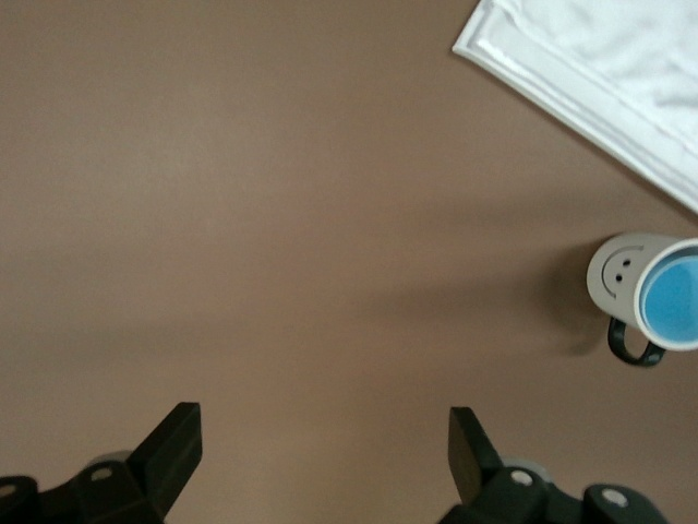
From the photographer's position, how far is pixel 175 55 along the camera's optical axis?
415mm

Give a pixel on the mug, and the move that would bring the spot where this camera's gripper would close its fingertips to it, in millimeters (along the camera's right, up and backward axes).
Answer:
(614,273), offset (281, 55, -269)

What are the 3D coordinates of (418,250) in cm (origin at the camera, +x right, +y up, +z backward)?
(7.3, 1.8, -46.7)

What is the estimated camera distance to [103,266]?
460 millimetres

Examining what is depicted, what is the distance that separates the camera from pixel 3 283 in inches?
18.00

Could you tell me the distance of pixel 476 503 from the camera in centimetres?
9.3

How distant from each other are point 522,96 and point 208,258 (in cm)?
37.3

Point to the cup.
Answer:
[671, 300]

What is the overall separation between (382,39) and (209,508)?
0.569 metres

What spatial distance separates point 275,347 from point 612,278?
0.368m

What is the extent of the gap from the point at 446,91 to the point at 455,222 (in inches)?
5.34

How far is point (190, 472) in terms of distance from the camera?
0.144m

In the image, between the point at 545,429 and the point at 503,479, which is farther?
the point at 545,429

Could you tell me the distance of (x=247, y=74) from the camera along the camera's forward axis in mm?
420

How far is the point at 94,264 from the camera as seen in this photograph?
0.459 metres

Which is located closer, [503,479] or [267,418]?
[503,479]

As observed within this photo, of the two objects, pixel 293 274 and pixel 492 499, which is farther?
pixel 293 274

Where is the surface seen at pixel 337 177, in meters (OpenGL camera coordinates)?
(-0.016, 0.094, -0.445)

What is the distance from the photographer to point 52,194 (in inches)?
17.36
